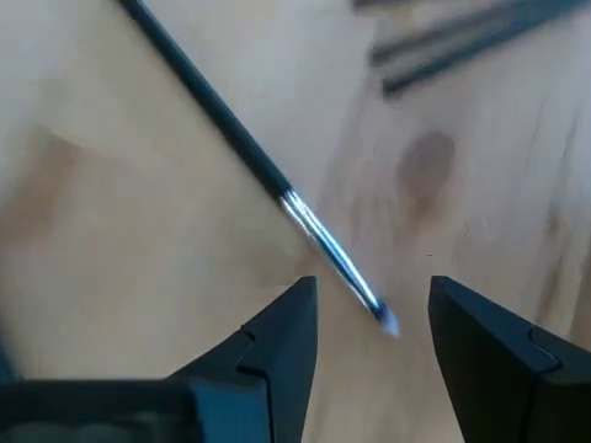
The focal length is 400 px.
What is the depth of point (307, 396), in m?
0.089
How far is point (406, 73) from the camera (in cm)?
13.6
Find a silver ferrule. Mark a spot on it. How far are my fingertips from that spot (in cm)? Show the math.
Where the fingertips would meet: pixel (380, 289), depth ≈ 10.9 cm
Silver ferrule: pixel (293, 204), depth ≈ 12.1 cm
Ahead = object depth − fingertip depth = 12.1 − 10.9 = 1.2 cm
Right of the fingertips ≈ -2.5 cm
Down from the fingertips ≈ -2.3 cm
Straight-line distance = √(ahead² + right² + down²) = √(1.2² + (-2.5)² + (-2.3)²) = 3.6 cm
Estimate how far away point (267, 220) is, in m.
0.120
